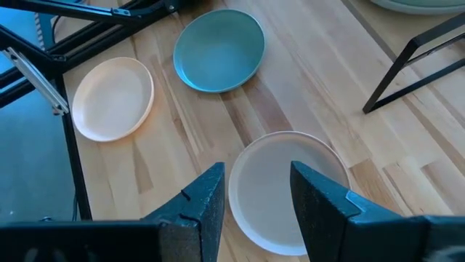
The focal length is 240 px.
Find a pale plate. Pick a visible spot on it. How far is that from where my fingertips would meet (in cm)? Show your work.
Where the fingertips would meet: pixel (259, 171), depth: about 10.9 cm
Pale plate: pixel (113, 97), depth: about 50.4 cm
Ahead = object depth - fingertip depth = 50.4 - 10.9 = 39.5 cm
Right of the fingertips: about -27.5 cm
Down from the fingertips: about -9.1 cm
Straight-line distance = sqrt(ahead^2 + right^2 + down^2) = sqrt(39.5^2 + (-27.5)^2 + (-9.1)^2) = 49.0 cm
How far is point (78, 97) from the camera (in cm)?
50.8
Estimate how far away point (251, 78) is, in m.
0.451
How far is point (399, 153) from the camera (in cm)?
36.2
